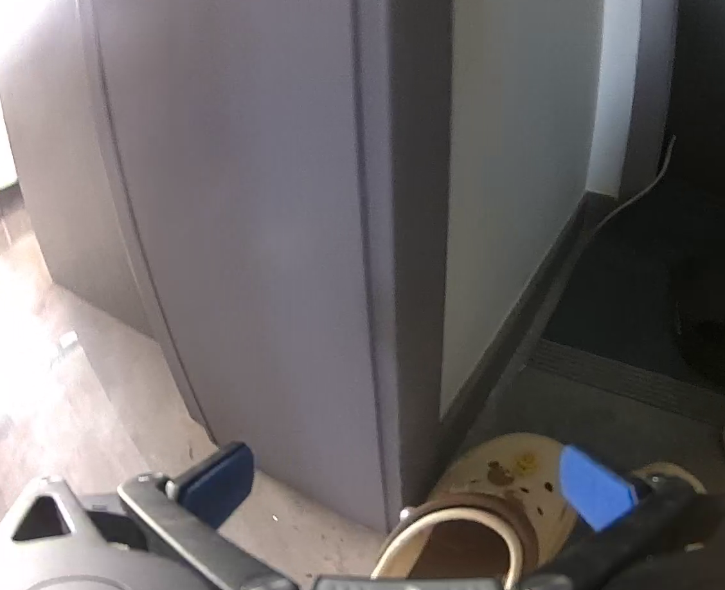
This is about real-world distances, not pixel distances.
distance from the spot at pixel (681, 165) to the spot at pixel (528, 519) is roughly 96cm
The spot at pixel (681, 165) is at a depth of 87cm.
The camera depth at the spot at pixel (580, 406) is 47cm.
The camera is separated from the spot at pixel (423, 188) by 23cm.
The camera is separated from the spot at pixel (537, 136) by 44cm.
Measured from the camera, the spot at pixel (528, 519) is 27cm away.
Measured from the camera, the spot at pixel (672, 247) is 75cm away.
